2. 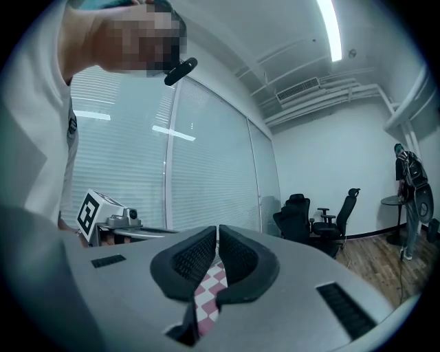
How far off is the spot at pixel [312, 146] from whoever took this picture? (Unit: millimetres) about 1895 mm
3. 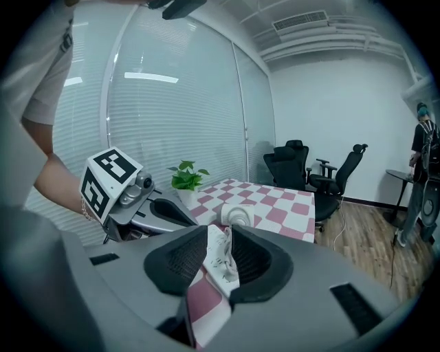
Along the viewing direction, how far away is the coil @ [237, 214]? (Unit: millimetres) about 280 mm
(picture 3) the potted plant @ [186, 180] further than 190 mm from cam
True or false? true
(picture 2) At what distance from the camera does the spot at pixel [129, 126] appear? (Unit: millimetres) about 460 mm
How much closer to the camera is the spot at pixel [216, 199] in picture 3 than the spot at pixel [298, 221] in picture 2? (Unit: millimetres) 786 mm
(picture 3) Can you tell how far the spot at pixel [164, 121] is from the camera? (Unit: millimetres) about 512 mm
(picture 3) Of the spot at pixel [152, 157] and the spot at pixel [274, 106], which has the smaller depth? the spot at pixel [152, 157]
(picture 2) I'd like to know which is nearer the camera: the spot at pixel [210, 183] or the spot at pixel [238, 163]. the spot at pixel [210, 183]
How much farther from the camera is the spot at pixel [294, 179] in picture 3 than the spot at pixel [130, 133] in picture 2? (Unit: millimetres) 678 mm
